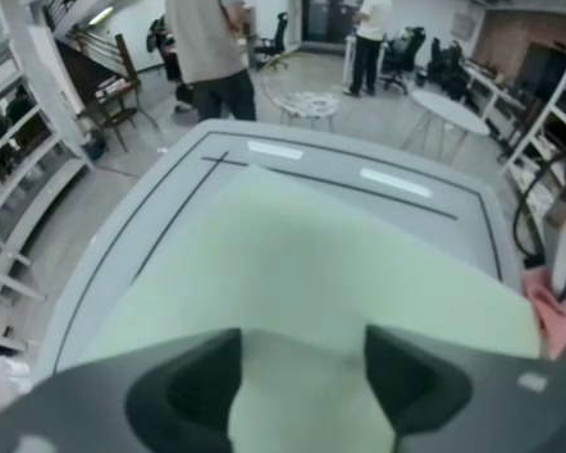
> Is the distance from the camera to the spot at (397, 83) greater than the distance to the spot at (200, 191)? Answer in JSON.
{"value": true}
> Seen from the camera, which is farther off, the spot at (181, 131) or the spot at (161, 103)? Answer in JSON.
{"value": "spot at (161, 103)"}
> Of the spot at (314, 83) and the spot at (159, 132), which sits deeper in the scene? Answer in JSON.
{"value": "spot at (314, 83)"}
